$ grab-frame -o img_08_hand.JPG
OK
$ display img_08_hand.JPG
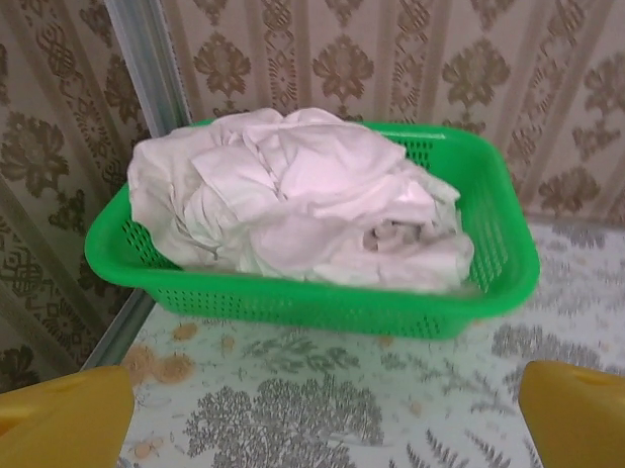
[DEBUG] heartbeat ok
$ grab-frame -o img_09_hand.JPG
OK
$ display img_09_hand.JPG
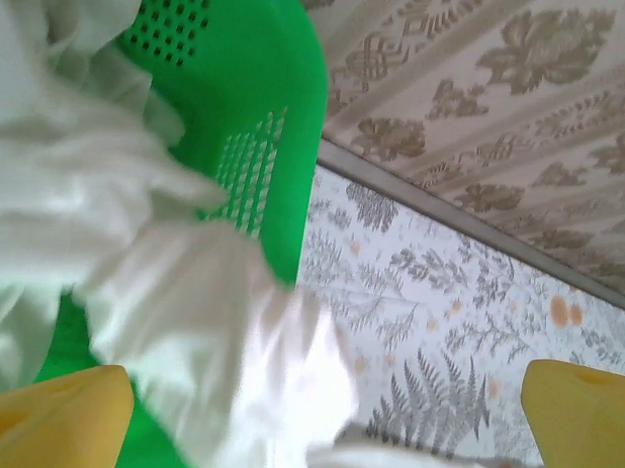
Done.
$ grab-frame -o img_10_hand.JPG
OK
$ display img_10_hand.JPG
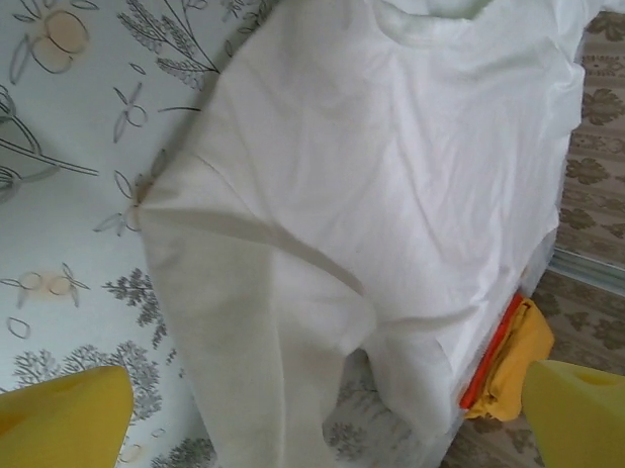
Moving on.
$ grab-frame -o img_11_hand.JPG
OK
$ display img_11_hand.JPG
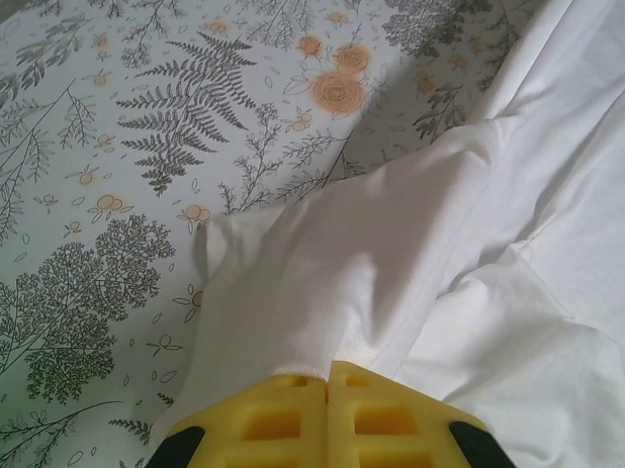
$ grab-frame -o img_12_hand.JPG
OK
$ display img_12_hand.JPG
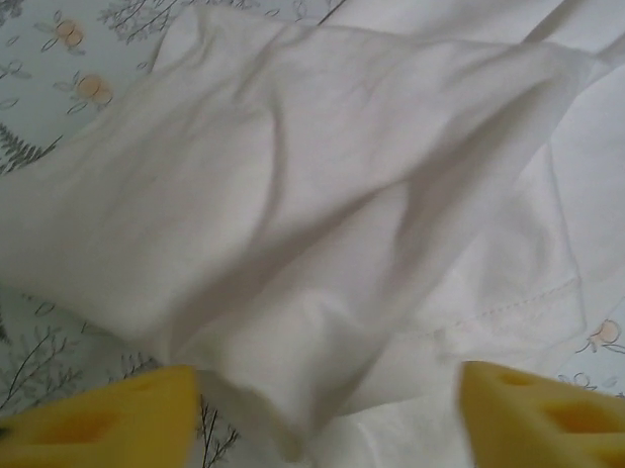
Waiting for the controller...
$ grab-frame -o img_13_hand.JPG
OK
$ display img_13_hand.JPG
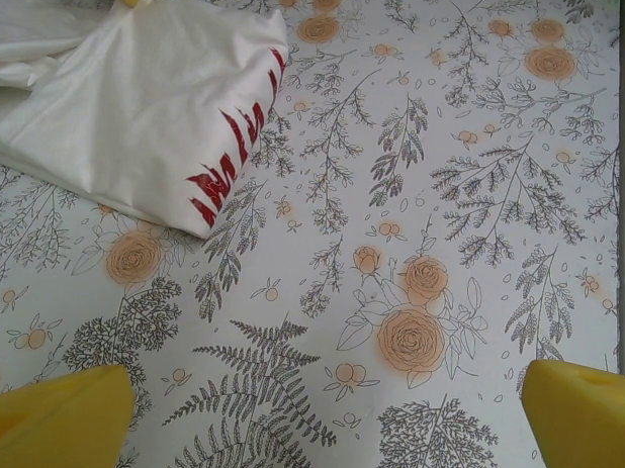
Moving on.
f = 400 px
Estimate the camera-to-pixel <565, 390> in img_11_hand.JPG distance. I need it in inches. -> about 8.5 inches
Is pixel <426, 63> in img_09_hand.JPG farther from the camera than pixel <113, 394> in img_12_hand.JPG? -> yes
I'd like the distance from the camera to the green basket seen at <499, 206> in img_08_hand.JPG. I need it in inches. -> about 14.0 inches
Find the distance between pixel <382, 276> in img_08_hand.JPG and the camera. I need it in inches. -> about 11.6 inches
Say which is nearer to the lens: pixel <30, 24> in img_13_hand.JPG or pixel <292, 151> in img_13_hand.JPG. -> pixel <292, 151> in img_13_hand.JPG
